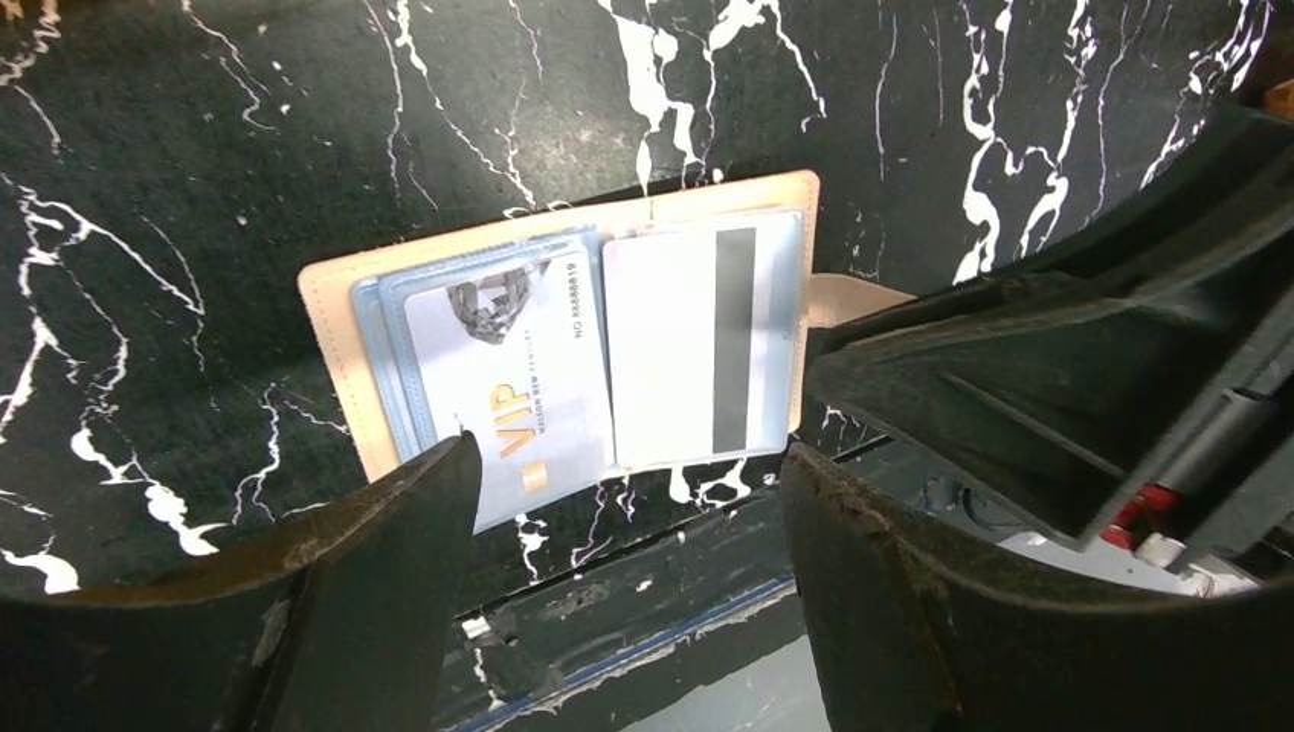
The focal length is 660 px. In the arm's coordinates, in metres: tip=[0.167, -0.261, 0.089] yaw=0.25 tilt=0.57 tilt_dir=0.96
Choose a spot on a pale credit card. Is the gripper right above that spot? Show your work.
Pale credit card: at (505, 336)
Going straight down, the gripper lands at: (535, 338)
Offset right in the image ~ -0.008 m
Offset up in the image ~ 0.003 m
Image right, in the arm's axes = (cos(yaw), sin(yaw)) = (cos(0.25), sin(0.25)) = (0.969, 0.247)
Image up, in the arm's axes = (-sin(yaw), cos(yaw)) = (-0.247, 0.969)
Move = offset right * image right + offset up * image up = -0.008 * (0.969, 0.247) + 0.003 * (-0.247, 0.969) = (-0.008, 0.001) m
New position = tip + move = (0.167, -0.261) + (-0.008, 0.001) = (0.159, -0.260) m
Length of the move = sqrt((-0.008)**2 + 0.001**2) = 0.008 m
Lined up (within 0.02 m)? 0.008 < 0.02, so yes
